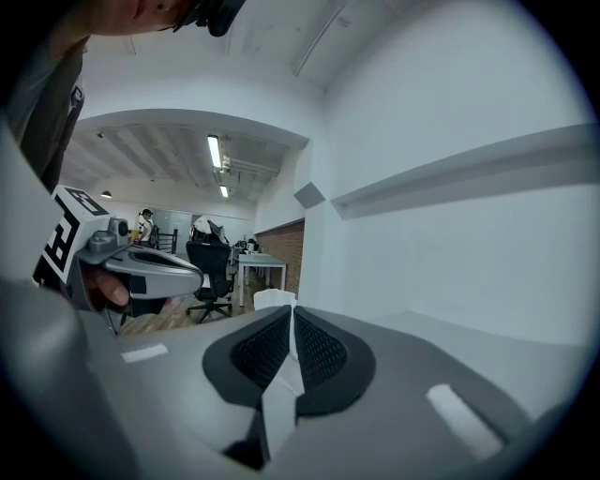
[request] Which is farther from the spot the photo was taken from, the desk at <257, 262> or the surface at <347, 268>? Answer in a sentence.
[reply] Seen from the camera, of the desk at <257, 262> and the surface at <347, 268> the further one is the desk at <257, 262>.
[request] Ranking the surface at <282, 111> and the surface at <169, 185> by distance from the camera, which comes out farther? Answer in a sentence.
[reply] Of the surface at <282, 111> and the surface at <169, 185>, the more distant from the viewpoint is the surface at <169, 185>.
[request] What is the distance between the camera and the surface at <374, 156>? Answer in a sentence.
[reply] The camera is separated from the surface at <374, 156> by 0.79 m.
[request] Estimate how far from the lens the surface at <418, 242> is. Answer in a sentence.
[reply] The range from the camera to the surface at <418, 242> is 0.66 m.
[request] Straight-line distance, the surface at <207, 166> to the desk at <257, 262>? Answer in a sentence.
[reply] The distance from the surface at <207, 166> to the desk at <257, 262> is 4.18 m.
[request] Is it more than 7 m from the camera to the surface at <207, 166>? (Y/N)
[reply] N
[request] Find the distance between the surface at <263, 181> and the camera. Answer in a sentence.
[reply] In camera coordinates, the surface at <263, 181> has a depth of 4.73 m.
[request] need distance the surface at <374, 156> to the surface at <169, 185>
Answer in a sentence.
[reply] From the surface at <374, 156> to the surface at <169, 185> it is 7.37 m.
